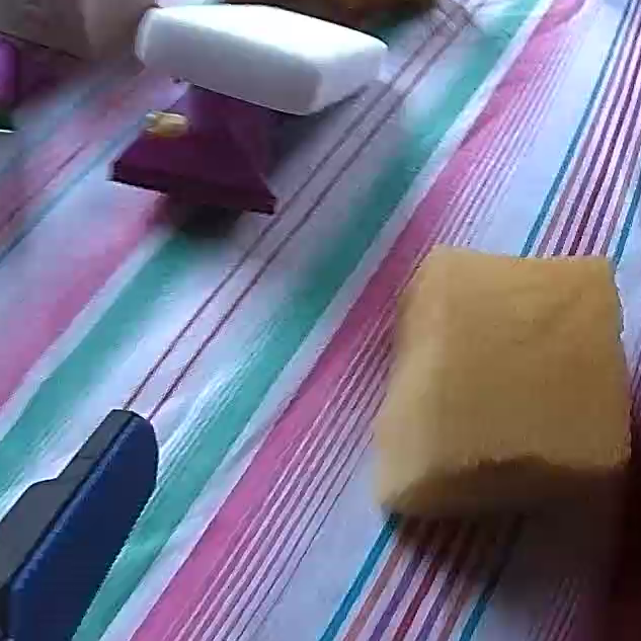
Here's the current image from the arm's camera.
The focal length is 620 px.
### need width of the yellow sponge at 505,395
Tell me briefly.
Around 60 millimeters, I'd say.

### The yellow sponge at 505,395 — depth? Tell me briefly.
Approximately 142 millimeters.

